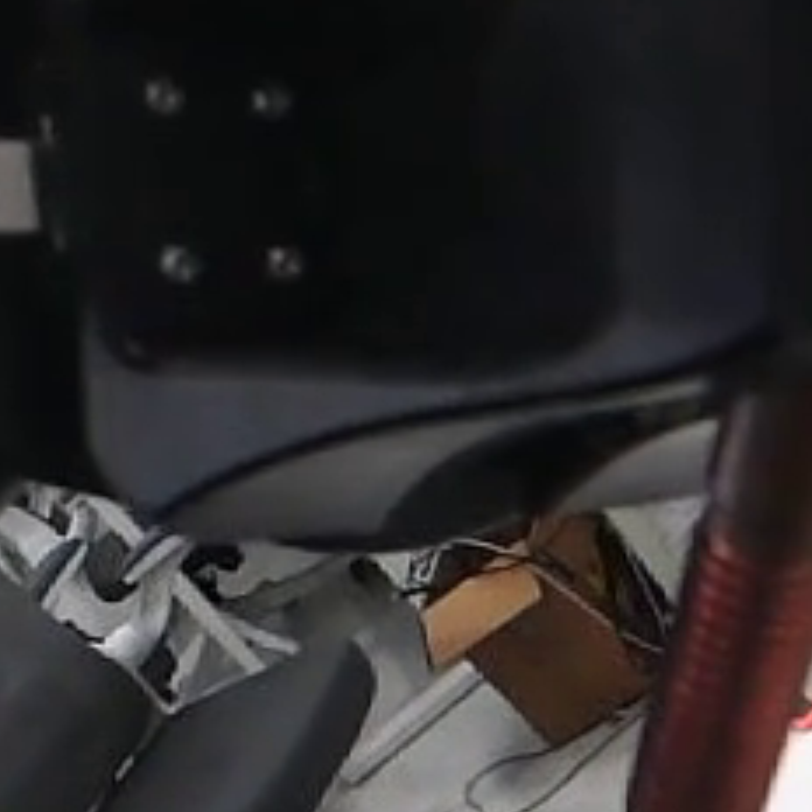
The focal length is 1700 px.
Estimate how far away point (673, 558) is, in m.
2.551
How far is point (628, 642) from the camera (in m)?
2.566
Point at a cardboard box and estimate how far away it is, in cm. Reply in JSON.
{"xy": [540, 617], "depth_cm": 254.4}
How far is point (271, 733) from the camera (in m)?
2.211
